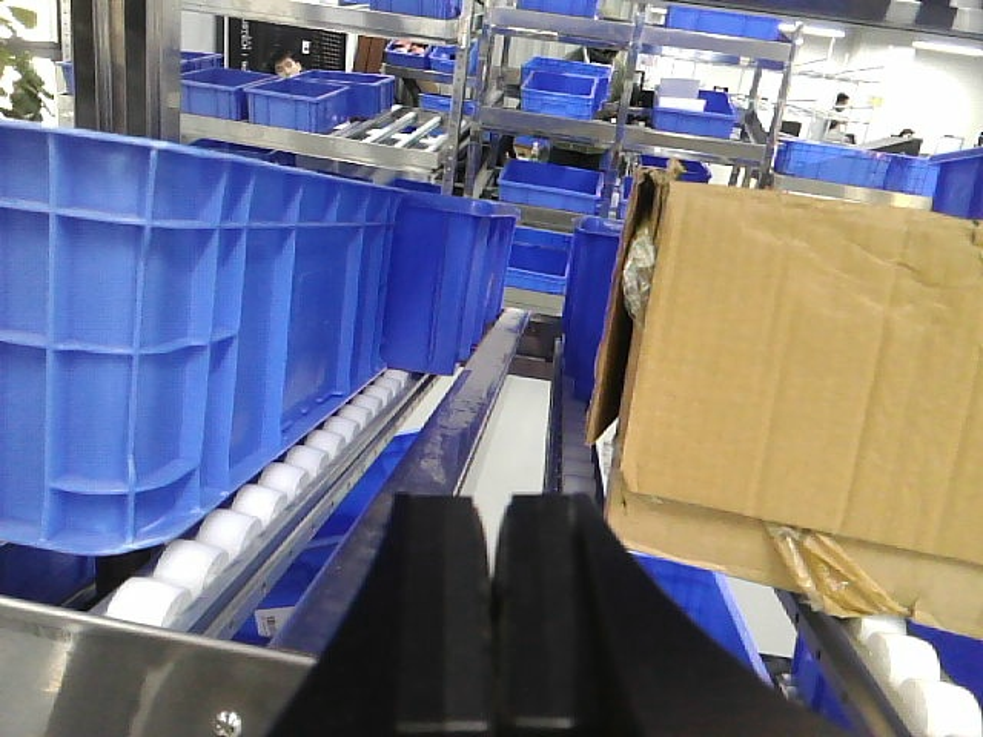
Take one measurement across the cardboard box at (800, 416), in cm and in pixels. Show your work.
Actual size ≈ 18.8 cm
Opposite edges: (778, 585), (829, 201)
Size in pixels = sqrt((829 - 778)^2 + (585 - 201)^2) = 387 px
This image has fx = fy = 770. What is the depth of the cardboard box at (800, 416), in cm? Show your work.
Depth = focal length * actual size / size in pixels = 770 * 18.8 / 387 = 37.4 cm
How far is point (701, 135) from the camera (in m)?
2.544
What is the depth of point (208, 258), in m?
0.324
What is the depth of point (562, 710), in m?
0.074
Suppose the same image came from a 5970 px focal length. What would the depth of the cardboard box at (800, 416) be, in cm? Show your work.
Depth = focal length * actual size / size in pixels = 5970 * 18.8 / 387 = 290.0 cm
